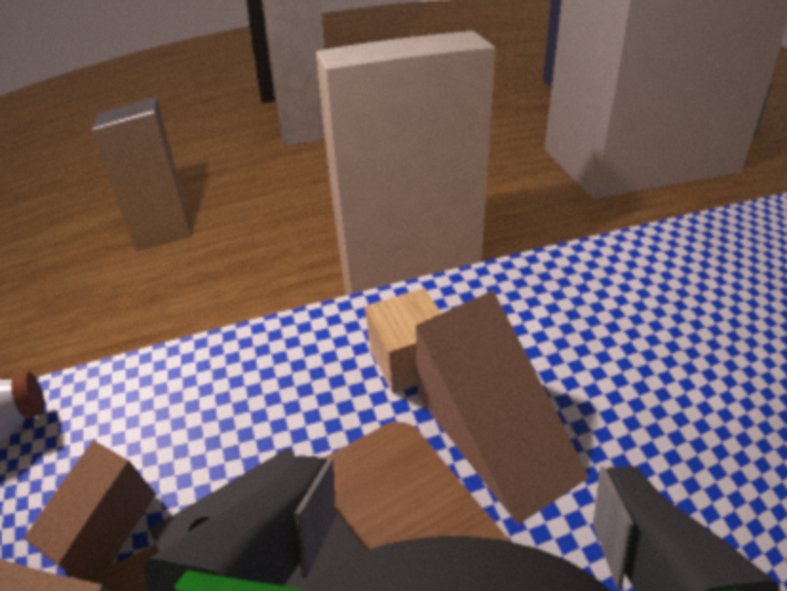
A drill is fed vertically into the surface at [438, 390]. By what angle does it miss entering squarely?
89 degrees
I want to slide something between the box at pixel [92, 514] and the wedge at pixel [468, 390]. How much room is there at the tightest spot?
17 cm
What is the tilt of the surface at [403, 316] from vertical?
90 degrees
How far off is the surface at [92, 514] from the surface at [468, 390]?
21 cm
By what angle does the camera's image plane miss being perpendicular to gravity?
46 degrees
